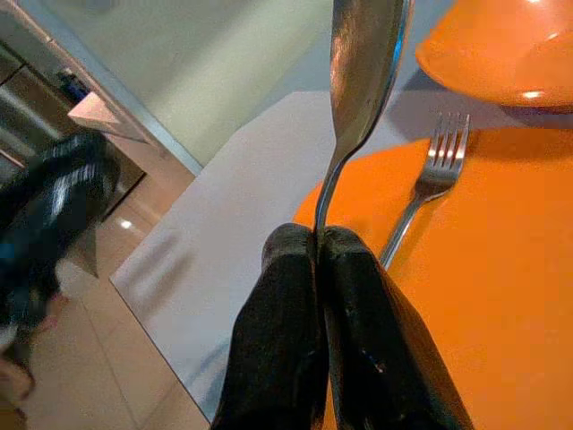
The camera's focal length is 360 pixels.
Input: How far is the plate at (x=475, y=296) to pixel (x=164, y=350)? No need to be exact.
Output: The real-world distance between the plate at (x=475, y=296) and pixel (x=164, y=350) is approximately 25 centimetres.
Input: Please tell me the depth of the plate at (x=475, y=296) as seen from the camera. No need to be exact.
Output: The camera sees the plate at (x=475, y=296) at a depth of 19 centimetres.
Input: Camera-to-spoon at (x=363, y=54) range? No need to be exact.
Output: The camera depth at the spoon at (x=363, y=54) is 9 centimetres.
